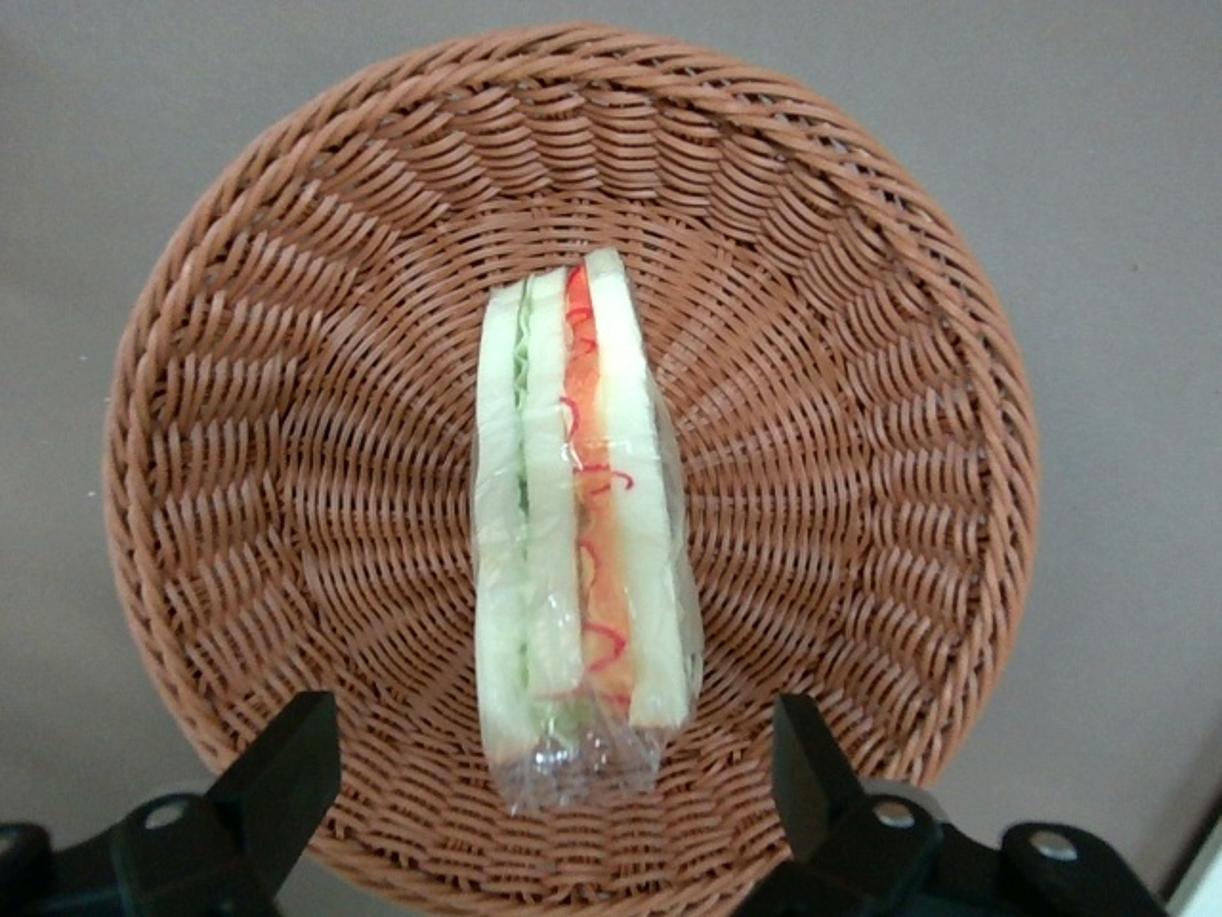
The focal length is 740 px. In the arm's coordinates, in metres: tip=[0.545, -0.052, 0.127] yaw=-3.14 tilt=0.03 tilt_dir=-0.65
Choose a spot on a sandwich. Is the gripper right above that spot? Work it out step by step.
Sandwich: pixel (583, 554)
Where the gripper would land: (561, 705)
Offset right in the image ~ 0.004 m
Offset up in the image ~ 0.030 m
Image right, in the arm's axes = (cos(yaw), sin(yaw)) = (cos(-3.14), sin(-3.14)) = (-1.000, -0.002)
Image up, in the arm's axes = (-sin(yaw), cos(yaw)) = (0.002, -1.000)
Move = offset right * image right + offset up * image up = 0.004 * (-1.000, -0.002) + 0.030 * (0.002, -1.000) = (-0.004, -0.030) m
New position = tip + move = (0.545, -0.052) + (-0.004, -0.030) = (0.541, -0.082) m
Distance to move = sqrt((-0.004)**2 + (-0.030)**2) = 0.030 m
Lined up (within 0.02 m)? 0.030 >= 0.02, so no
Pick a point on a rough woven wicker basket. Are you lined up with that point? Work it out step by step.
Rough woven wicker basket: pixel (877, 497)
Where the gripper would land: (561, 705)
Offset right in the image ~ 0.105 m
Offset up in the image ~ 0.026 m
Image right, in the arm's axes = (cos(yaw), sin(yaw)) = (cos(-3.14), sin(-3.14)) = (-1.000, -0.002)
Image up, in the arm's axes = (-sin(yaw), cos(yaw)) = (0.002, -1.000)
Move = offset right * image right + offset up * image up = 0.105 * (-1.000, -0.002) + 0.026 * (0.002, -1.000) = (-0.105, -0.026) m
New position = tip + move = (0.545, -0.052) + (-0.105, -0.026) = (0.440, -0.078) m
Distance to move = sqrt((-0.105)**2 + (-0.026)**2) = 0.108 m
Lined up (within 0.02 m)? 0.108 >= 0.02, so no
